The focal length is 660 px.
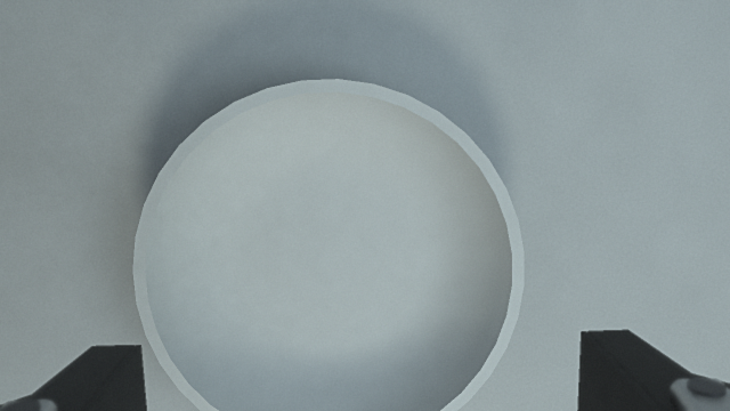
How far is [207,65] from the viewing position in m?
0.172

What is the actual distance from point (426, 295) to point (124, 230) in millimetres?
84

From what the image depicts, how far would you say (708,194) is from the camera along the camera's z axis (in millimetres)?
182

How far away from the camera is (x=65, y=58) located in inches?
6.73

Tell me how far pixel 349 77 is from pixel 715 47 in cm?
9.8

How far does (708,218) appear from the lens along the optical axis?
0.600 ft

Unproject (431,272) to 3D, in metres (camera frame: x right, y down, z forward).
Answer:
(0.018, 0.018, 0.179)

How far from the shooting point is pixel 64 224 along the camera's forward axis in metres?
0.179

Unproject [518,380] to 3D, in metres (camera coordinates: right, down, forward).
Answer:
(0.044, 0.051, 0.190)

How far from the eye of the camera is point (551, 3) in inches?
6.75

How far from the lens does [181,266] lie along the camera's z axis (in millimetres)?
170

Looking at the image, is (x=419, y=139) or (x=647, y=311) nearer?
(x=419, y=139)

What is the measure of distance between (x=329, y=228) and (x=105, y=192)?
0.201 ft

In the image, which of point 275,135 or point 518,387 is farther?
point 518,387

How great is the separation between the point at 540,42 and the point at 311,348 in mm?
103

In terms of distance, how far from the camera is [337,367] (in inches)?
7.17
